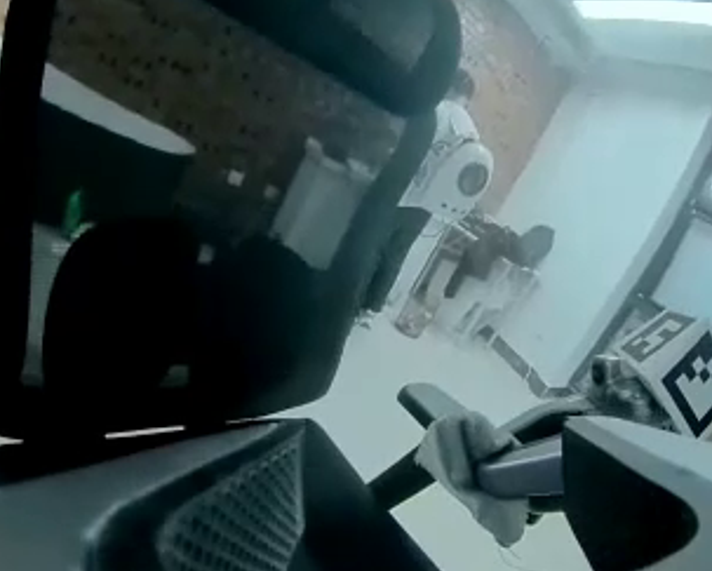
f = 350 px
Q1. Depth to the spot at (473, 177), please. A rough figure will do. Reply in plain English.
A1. From where the picture was taken, the spot at (473, 177) is about 171 centimetres away.

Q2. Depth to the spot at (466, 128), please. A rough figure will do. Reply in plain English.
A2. From where the picture was taken, the spot at (466, 128) is about 166 centimetres away.

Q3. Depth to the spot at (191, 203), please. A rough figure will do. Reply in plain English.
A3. From where the picture was taken, the spot at (191, 203) is about 36 centimetres away.

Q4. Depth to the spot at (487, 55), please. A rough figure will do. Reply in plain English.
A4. From where the picture was taken, the spot at (487, 55) is about 225 centimetres away.

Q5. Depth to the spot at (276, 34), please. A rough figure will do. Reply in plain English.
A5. From where the picture was taken, the spot at (276, 34) is about 31 centimetres away.

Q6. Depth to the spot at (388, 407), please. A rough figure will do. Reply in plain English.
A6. From where the picture was taken, the spot at (388, 407) is about 163 centimetres away.

